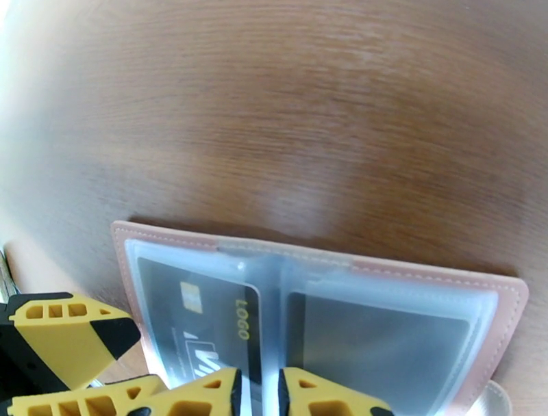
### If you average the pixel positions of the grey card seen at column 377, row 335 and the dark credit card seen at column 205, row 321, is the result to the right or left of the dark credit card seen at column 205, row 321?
right

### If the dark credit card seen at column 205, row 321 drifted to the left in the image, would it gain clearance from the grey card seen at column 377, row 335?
yes

